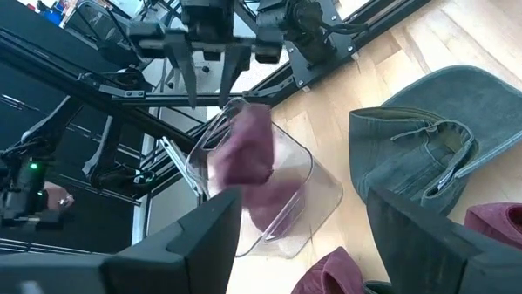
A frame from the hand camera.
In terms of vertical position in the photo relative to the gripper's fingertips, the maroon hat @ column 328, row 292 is further down.
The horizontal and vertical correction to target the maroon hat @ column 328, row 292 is 0.041 m to the right and 0.179 m down.
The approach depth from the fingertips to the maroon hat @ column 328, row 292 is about 0.128 m.
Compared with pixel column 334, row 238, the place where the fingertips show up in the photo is higher.
